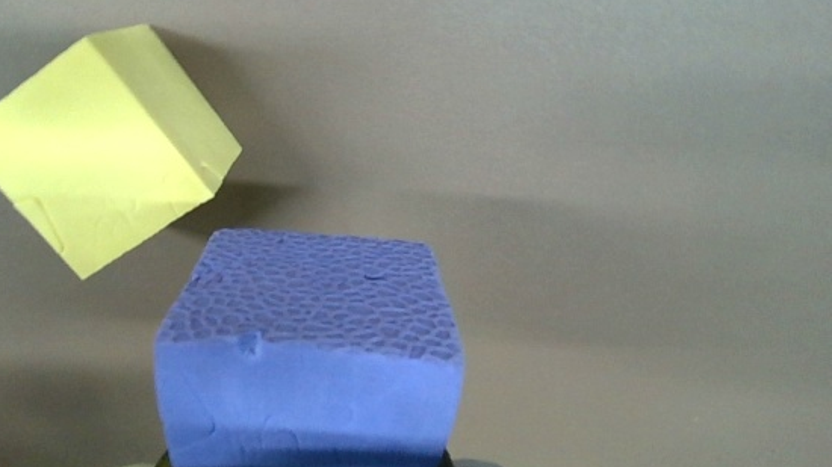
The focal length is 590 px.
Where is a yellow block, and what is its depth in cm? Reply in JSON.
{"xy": [108, 145], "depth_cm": 19.1}
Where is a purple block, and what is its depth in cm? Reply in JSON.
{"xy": [309, 349], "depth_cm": 10.9}
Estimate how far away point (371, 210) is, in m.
0.261
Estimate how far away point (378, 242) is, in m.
0.162
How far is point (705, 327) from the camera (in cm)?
28.1
